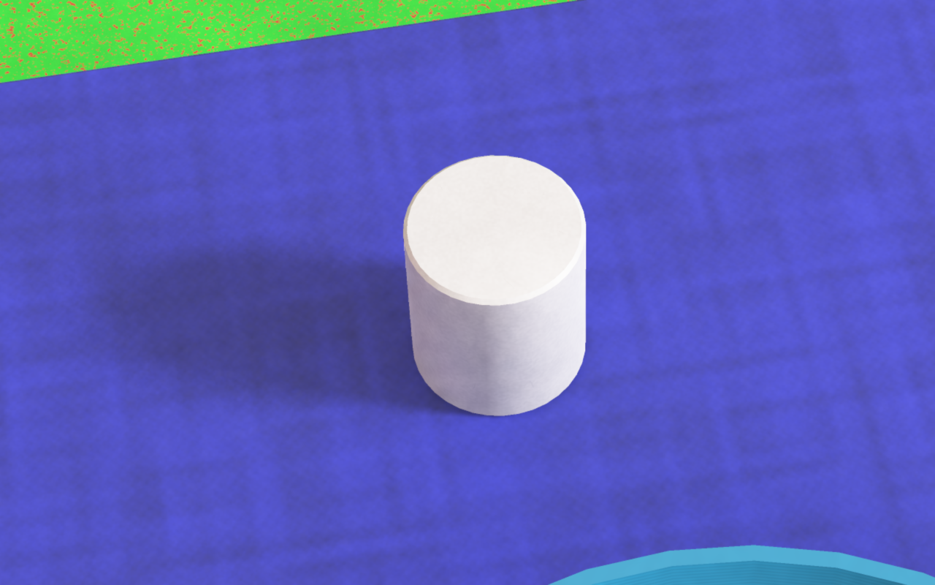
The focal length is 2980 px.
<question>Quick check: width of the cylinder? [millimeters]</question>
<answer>33</answer>
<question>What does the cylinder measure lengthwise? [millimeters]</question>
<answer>51</answer>
